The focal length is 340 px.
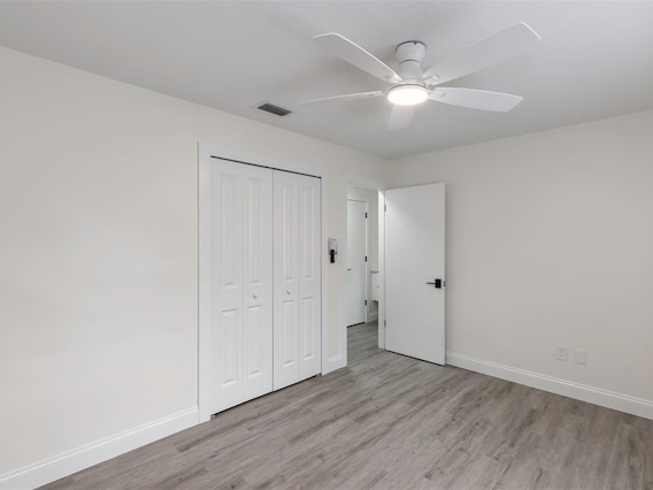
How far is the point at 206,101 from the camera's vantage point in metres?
2.65

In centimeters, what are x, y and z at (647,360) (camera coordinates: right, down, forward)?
(266, 96, 282)

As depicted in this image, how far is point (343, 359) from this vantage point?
12.8ft

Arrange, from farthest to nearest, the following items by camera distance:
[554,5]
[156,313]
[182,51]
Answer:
[156,313]
[182,51]
[554,5]

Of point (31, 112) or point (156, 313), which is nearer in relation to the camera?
point (31, 112)

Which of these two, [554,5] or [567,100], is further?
[567,100]

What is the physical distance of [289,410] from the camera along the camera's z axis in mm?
2934

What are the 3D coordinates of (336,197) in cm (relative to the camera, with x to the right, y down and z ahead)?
(11, -53, 381)

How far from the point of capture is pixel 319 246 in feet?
11.9

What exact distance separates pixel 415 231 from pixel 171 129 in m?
2.85

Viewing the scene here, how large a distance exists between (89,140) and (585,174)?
3.99 m

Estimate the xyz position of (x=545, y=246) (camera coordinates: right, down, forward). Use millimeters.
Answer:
(2139, 17, 3326)

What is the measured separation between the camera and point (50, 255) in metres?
2.05

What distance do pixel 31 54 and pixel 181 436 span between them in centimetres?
266

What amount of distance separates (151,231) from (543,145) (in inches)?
141

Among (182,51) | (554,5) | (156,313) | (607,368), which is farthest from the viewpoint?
(607,368)

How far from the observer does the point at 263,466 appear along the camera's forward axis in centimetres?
221

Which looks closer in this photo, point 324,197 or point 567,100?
point 567,100

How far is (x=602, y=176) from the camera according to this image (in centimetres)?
301

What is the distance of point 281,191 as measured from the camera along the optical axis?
3.28 m

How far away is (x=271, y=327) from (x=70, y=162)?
2.02 metres

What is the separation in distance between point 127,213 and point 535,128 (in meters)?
3.58

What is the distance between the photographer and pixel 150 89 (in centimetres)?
244
